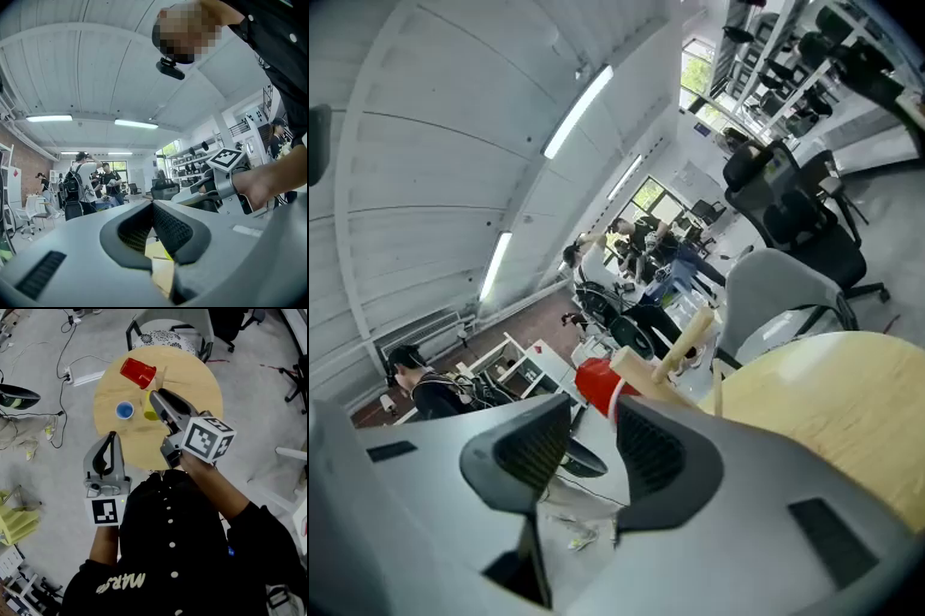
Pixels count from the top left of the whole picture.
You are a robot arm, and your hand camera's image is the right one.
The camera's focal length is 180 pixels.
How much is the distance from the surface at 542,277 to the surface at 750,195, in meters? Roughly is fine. 4.85 m
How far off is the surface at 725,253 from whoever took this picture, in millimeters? 3477 mm
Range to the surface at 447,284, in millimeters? 2101 mm
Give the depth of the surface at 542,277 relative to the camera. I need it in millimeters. 4782 mm
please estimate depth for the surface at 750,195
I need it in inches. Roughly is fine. 38 in
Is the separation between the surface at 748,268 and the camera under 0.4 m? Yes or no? no
